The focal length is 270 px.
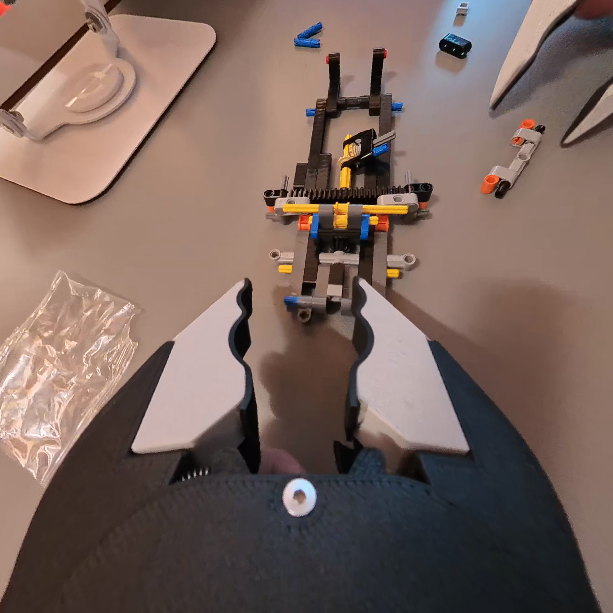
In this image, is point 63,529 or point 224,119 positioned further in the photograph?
point 224,119

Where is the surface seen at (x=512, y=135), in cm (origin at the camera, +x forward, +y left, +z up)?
(18.6, -13.8, 11.5)

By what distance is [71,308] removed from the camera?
187 millimetres

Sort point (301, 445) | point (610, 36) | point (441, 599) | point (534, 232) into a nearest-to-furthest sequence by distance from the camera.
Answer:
point (441, 599) → point (301, 445) → point (534, 232) → point (610, 36)

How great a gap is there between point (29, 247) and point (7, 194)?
7.2 centimetres

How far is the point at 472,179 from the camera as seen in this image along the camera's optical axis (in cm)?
17.9

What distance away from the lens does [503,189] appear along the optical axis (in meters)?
0.166

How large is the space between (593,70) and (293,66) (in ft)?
0.721

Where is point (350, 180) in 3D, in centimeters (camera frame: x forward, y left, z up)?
(18.3, -2.9, 8.5)

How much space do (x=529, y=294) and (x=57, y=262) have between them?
31.9cm

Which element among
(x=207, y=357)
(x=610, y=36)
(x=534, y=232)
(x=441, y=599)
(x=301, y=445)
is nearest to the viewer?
(x=441, y=599)

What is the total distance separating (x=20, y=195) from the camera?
23.5 cm

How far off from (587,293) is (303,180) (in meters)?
0.177

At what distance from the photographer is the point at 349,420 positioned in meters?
0.076

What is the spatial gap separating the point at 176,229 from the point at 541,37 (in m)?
0.250

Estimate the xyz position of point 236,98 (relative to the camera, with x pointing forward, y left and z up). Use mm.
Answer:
(236, 62, 181)

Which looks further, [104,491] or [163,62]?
[163,62]

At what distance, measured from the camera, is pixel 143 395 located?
0.072m

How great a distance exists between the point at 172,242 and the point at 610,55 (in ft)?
1.101

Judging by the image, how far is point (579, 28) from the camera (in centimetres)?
20.7

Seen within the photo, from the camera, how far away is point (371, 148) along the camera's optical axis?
0.176 metres

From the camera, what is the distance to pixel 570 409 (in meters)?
0.132

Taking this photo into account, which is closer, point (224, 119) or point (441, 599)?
point (441, 599)
